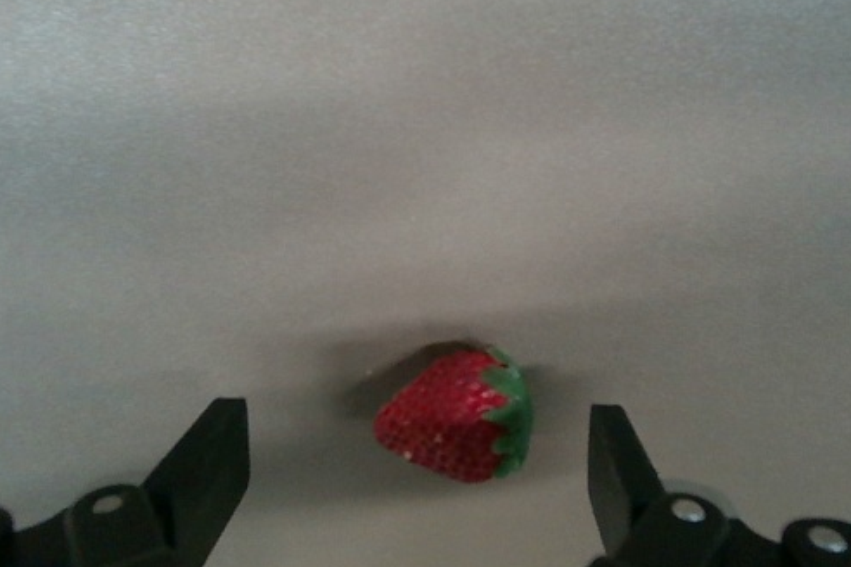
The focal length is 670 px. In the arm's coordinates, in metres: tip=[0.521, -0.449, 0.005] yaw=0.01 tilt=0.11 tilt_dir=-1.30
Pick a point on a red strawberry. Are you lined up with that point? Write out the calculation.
Red strawberry: at (460, 420)
Going straight down, the gripper lands at: (418, 449)
Gap right in the picture ~ 0.011 m
Gap up in the picture ~ 0.015 m
Picture right, in the arm's axes = (cos(yaw), sin(yaw)) = (cos(0.01), sin(0.01)) = (1.000, 0.010)
Picture up, in the arm's axes = (-sin(yaw), cos(yaw)) = (-0.010, 1.000)
Move = gap right * picture right + gap up * picture up = 0.011 * (1.000, 0.010) + 0.015 * (-0.010, 1.000) = (0.011, 0.015) m
Goal = tip + move = (0.521, -0.449) + (0.011, 0.015) = (0.532, -0.434) m
Length of the move = sqrt(0.011**2 + 0.015**2) = 0.019 m
Lined up (within 0.02 m)? 0.019 < 0.02, so yes
